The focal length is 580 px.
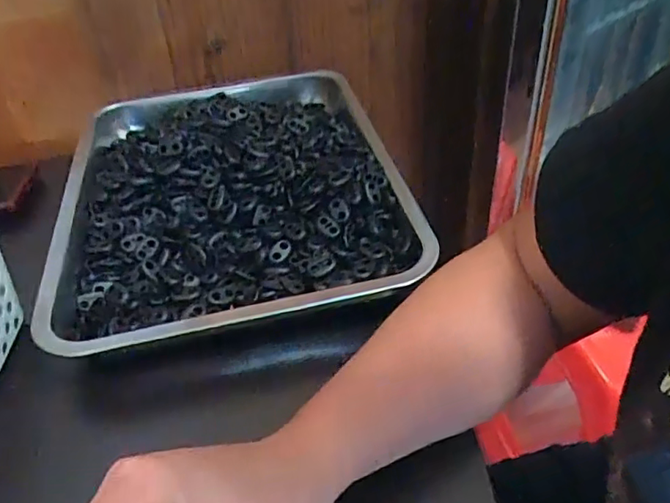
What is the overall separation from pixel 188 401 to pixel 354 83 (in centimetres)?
74.1

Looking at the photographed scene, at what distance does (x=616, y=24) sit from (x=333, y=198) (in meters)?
0.909

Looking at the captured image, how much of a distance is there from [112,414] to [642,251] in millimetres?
374

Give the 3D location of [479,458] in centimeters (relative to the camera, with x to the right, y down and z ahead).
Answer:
(8.9, 12.8, 35.9)

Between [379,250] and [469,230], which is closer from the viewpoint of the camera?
[379,250]

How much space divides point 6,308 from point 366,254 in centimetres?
25.2

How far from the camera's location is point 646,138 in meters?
0.373

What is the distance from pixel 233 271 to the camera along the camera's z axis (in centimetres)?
43.8

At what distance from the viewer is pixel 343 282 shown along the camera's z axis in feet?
1.256

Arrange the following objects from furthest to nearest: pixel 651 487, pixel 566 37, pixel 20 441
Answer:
pixel 566 37, pixel 20 441, pixel 651 487

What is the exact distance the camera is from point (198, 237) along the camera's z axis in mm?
462

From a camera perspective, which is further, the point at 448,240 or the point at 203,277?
the point at 448,240

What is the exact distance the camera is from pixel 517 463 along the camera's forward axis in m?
0.514

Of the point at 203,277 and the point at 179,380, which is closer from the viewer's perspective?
the point at 179,380

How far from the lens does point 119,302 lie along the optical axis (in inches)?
15.81

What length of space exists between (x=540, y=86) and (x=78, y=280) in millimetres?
724

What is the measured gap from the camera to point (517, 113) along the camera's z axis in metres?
0.883

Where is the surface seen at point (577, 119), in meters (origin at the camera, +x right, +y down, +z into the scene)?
(0.466, -0.254, 1.113)

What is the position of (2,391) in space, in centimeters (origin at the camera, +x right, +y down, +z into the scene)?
(-22.2, 9.3, 38.7)

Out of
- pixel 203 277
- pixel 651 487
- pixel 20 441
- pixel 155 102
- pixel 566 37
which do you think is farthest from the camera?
pixel 566 37

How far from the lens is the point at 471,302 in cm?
34.2

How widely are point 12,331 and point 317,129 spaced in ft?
1.069

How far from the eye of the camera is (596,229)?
1.277 ft
